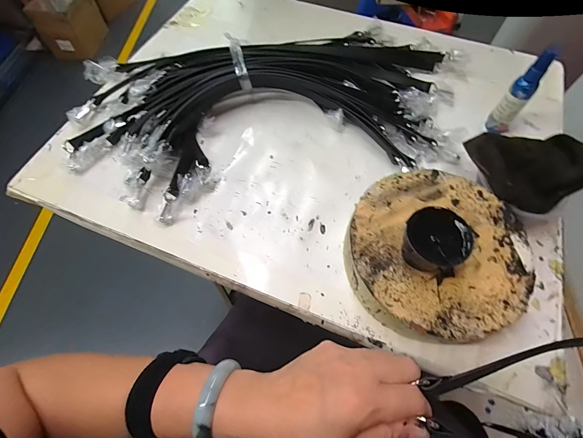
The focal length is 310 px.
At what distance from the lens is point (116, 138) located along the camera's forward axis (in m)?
0.461

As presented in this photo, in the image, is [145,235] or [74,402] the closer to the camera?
[74,402]

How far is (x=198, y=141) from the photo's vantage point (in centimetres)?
47.6

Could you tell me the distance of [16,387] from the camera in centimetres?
23.4

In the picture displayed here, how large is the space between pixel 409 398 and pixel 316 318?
16.3 cm

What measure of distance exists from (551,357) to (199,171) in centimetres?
48.2

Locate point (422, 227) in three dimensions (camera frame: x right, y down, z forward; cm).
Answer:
(12.9, 0.9, 30.3)

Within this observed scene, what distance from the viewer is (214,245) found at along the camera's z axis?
40.1cm

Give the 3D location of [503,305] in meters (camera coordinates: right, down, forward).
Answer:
(0.216, 0.088, 0.313)

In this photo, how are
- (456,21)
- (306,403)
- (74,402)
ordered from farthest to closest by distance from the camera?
1. (456,21)
2. (74,402)
3. (306,403)

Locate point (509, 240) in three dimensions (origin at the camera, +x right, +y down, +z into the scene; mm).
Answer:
(245, 24, 345)

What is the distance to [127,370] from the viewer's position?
10.15 inches

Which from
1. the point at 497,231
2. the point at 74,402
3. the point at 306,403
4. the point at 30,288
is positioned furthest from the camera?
the point at 30,288

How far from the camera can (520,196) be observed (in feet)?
1.220

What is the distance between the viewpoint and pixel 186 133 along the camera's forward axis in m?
0.464

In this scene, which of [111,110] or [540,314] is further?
[111,110]

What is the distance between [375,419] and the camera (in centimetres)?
19.7

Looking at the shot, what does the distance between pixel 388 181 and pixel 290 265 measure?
0.534 feet

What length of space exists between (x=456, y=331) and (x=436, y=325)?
1.9 cm

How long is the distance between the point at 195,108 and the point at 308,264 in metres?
0.289

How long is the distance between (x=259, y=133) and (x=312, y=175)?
0.370 feet

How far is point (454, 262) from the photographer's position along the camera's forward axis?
29.1 centimetres
